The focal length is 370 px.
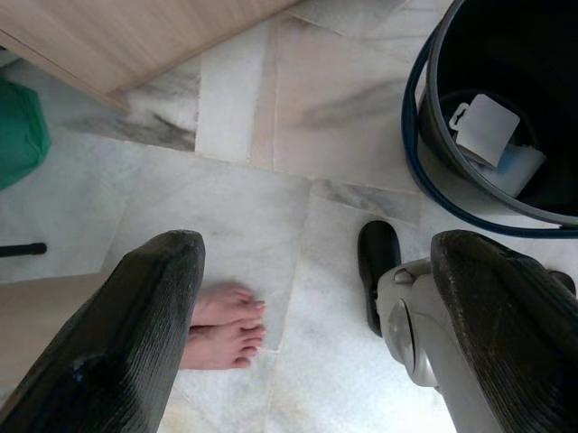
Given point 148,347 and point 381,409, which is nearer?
point 148,347

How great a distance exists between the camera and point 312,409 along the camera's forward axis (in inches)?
24.66

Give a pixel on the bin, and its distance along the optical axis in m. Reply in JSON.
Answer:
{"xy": [433, 91], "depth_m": 0.364}

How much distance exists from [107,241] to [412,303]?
1.973ft

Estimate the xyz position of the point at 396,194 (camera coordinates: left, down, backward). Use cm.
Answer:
(-18.1, -4.2, -64.6)

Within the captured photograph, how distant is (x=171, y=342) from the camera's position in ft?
0.251

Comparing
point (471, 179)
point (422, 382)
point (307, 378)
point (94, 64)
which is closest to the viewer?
point (422, 382)

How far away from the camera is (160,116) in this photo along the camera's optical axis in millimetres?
705

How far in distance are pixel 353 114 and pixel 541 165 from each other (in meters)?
0.318

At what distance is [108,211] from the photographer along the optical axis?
70.7 cm

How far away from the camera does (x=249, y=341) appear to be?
633 millimetres

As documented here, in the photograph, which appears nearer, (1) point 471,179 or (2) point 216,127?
(1) point 471,179

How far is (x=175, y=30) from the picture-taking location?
55.5cm

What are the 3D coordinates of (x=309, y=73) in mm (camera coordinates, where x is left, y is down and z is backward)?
(-31, -268, -680)

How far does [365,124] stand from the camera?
662 mm

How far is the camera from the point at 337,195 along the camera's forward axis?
657 millimetres

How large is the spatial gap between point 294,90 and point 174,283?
65.4cm

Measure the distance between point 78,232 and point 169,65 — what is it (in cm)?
36.6
